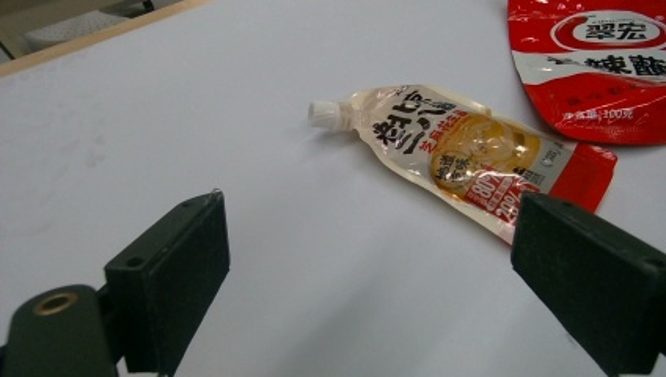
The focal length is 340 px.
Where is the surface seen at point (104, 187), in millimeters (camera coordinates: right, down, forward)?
(-149, -1, 220)

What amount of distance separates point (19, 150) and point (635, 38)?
484 mm

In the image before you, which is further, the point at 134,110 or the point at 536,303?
the point at 134,110

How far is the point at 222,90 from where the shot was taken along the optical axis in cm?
28.1

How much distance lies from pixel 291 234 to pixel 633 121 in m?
0.213

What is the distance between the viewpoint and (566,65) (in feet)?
0.830

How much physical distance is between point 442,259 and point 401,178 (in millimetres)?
57

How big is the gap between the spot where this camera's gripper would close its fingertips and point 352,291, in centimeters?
6.7

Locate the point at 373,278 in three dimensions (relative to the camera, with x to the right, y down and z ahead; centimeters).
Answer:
(2.0, 4.5, 16.9)

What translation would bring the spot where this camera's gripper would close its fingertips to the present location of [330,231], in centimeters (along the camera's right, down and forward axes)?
(-1.1, 1.6, 7.5)

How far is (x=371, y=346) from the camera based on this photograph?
0.149 m

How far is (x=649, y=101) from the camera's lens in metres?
0.202

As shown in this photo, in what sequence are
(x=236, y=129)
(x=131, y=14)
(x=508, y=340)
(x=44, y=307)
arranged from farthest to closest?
(x=131, y=14), (x=236, y=129), (x=508, y=340), (x=44, y=307)

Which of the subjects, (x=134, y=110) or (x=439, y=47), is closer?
(x=134, y=110)

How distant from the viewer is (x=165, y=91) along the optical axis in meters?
0.286

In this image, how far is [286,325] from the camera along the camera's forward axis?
15.7cm

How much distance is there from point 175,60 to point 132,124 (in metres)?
0.091

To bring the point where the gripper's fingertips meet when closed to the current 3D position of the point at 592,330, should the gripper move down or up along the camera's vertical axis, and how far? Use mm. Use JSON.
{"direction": "down", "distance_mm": 22}

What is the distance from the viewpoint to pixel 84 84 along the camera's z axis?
302 mm

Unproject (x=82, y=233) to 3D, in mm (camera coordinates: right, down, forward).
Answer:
(-147, 26, 198)

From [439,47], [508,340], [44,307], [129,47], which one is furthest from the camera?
[129,47]

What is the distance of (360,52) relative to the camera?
30.4 cm

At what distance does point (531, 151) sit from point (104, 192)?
26.1cm

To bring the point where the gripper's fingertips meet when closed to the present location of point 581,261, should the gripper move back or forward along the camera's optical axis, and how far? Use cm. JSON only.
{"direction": "back", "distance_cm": 4.1}

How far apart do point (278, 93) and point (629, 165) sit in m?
0.240

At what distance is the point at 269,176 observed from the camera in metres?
0.217
